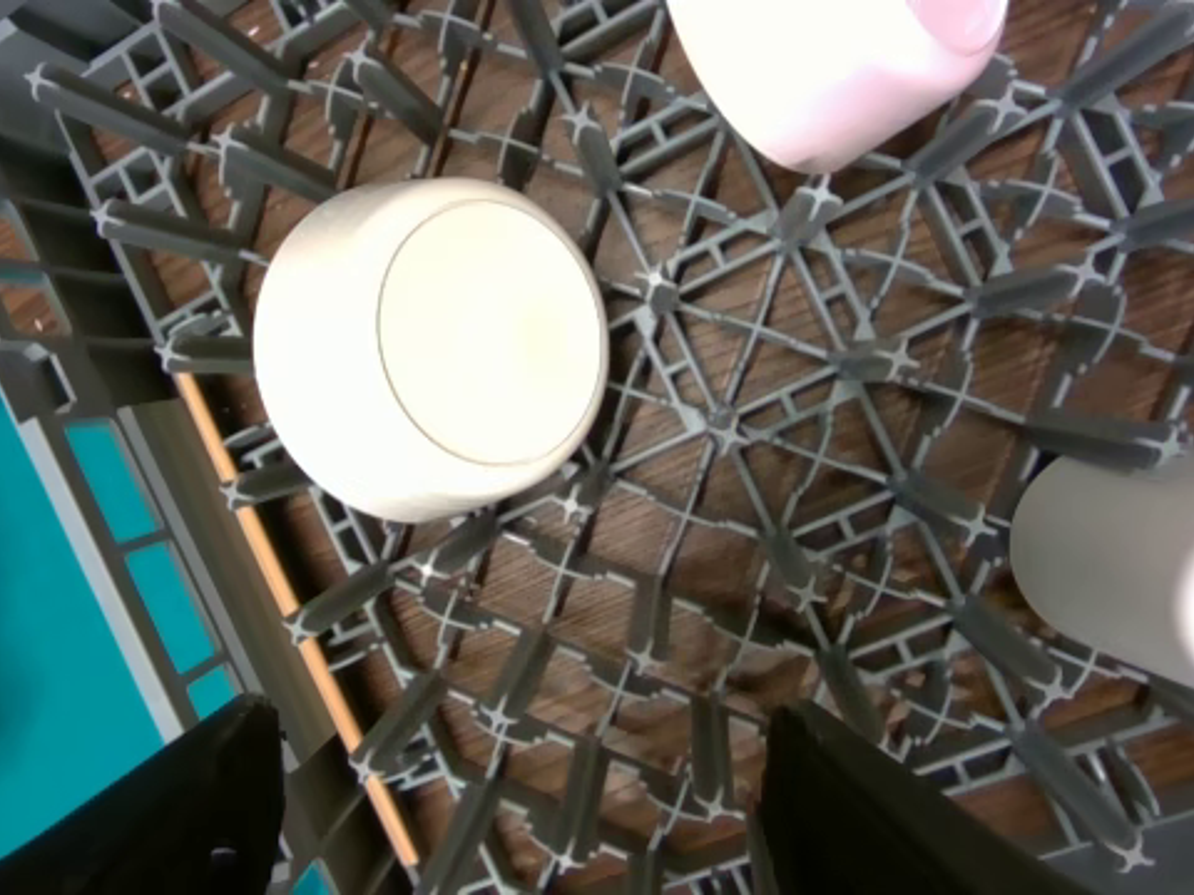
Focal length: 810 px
Input: I need the width of the white cup at [431, 344].
Output: 11 cm
Input: From the camera's point of view, which is nearer: the rack or the pink cup at [827, 78]?
Output: The pink cup
